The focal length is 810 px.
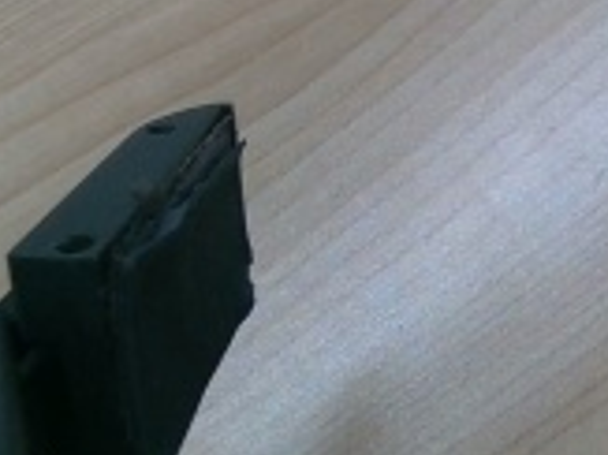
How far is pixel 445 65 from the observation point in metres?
0.177

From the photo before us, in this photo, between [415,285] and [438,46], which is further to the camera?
[438,46]

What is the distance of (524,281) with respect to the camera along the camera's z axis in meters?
0.156

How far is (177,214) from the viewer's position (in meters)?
0.091

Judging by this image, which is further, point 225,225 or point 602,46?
point 602,46

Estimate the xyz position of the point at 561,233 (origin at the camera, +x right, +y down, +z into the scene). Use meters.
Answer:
(0.052, 0.001, 0.158)

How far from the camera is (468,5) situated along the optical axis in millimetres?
183

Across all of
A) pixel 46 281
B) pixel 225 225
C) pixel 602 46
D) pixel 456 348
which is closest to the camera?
pixel 46 281

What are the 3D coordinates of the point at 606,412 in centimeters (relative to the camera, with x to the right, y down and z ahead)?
(5.5, 3.4, 14.4)

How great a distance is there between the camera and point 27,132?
186 millimetres

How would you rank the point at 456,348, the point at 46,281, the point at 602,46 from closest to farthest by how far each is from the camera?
1. the point at 46,281
2. the point at 456,348
3. the point at 602,46

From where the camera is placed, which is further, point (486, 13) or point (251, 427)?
point (486, 13)

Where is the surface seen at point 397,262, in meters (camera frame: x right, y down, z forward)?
(0.019, 0.007, 0.162)

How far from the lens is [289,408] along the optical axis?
154mm

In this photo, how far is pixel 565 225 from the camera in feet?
0.521

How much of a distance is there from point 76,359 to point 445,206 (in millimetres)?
98

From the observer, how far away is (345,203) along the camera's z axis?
168 mm

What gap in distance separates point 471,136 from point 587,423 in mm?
63

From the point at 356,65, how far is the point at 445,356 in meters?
0.068

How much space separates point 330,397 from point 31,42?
107 millimetres

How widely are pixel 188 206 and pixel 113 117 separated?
0.322ft

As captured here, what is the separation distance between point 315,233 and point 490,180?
38 mm

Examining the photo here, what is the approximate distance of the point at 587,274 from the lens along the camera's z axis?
0.154 m
